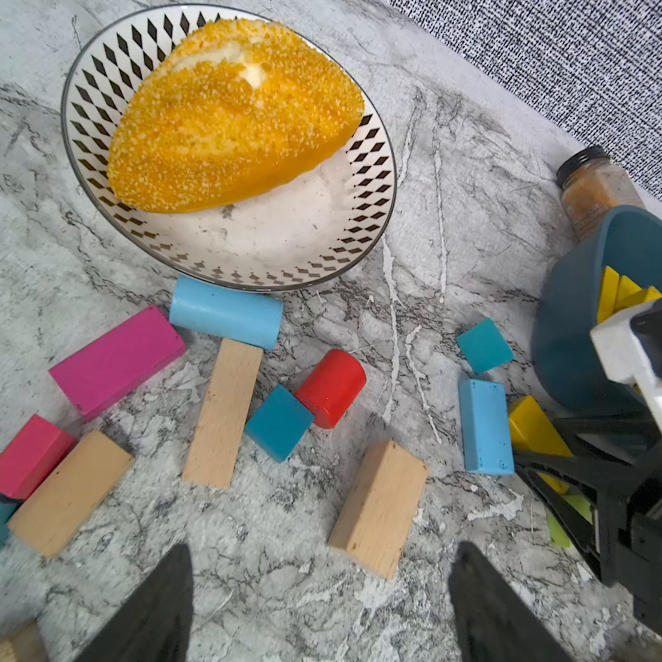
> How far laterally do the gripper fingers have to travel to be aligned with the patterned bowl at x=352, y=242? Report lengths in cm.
2 cm to the right or so.
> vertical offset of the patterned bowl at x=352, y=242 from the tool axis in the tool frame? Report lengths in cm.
It's 2 cm up.
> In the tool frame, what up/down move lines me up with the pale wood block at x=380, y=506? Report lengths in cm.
You'd move 8 cm down.
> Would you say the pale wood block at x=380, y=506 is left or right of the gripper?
Confirmed: right.
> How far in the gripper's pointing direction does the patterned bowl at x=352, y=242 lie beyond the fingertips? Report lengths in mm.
Estimated 193 mm.
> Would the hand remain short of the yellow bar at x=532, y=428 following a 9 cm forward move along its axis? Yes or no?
yes
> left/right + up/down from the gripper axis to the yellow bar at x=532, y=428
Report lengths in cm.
Move 15 cm to the right and 9 cm down.
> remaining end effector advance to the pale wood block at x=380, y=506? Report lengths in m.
The pale wood block at x=380, y=506: 0.09 m.
